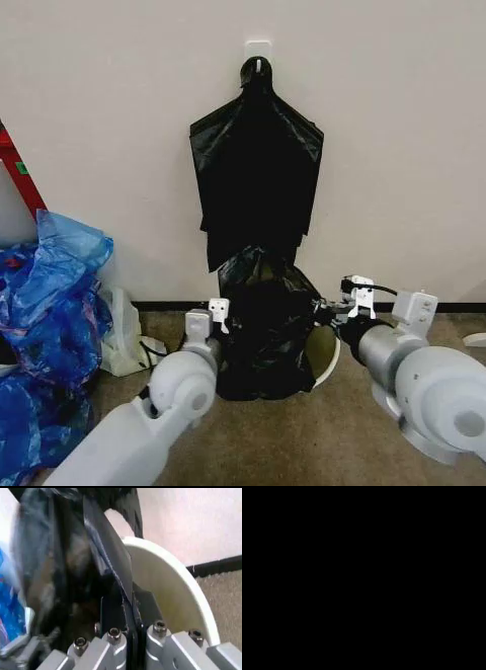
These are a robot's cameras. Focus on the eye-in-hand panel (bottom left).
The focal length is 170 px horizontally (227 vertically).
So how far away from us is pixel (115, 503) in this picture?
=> Approximately 43.3cm.
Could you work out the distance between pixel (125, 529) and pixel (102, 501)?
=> 9.9cm
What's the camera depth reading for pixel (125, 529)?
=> Roughly 49.8cm from the viewpoint.
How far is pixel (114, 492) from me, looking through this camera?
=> 40.0cm or so.
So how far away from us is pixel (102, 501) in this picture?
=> 43.0cm, roughly.
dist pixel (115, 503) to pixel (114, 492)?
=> Roughly 3.5cm.
